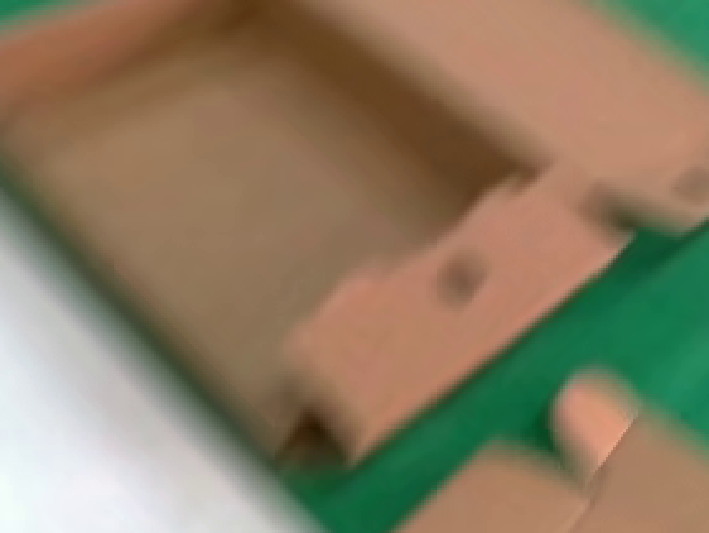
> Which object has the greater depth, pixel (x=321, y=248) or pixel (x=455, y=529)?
Pixel (x=321, y=248)
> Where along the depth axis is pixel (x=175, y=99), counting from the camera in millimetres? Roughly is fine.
528 mm
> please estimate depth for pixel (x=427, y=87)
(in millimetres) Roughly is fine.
498 mm
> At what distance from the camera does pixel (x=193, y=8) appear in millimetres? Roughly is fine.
542 mm
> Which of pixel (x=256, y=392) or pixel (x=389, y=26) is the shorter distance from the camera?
Pixel (x=256, y=392)
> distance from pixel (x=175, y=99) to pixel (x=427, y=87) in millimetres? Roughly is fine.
134 mm
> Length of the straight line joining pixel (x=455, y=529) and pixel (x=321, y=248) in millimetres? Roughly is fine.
162 mm
